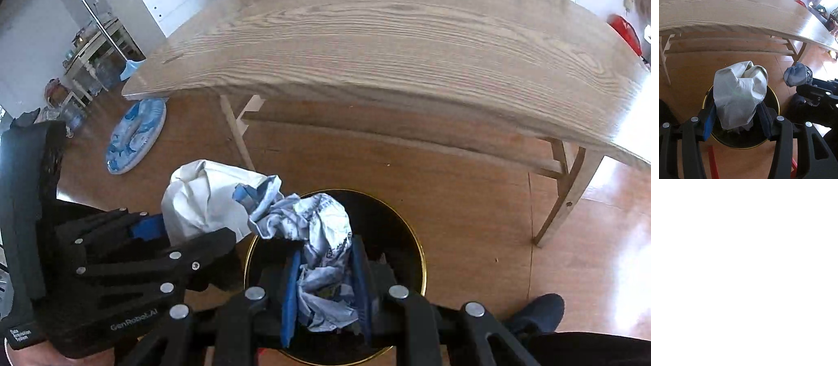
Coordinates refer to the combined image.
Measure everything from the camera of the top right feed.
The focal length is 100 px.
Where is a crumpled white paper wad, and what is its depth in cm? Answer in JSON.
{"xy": [739, 93], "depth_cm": 8.3}
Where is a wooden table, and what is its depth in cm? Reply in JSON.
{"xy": [719, 12], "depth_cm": 18.6}
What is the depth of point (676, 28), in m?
0.147
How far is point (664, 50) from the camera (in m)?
0.358
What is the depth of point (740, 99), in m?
0.084
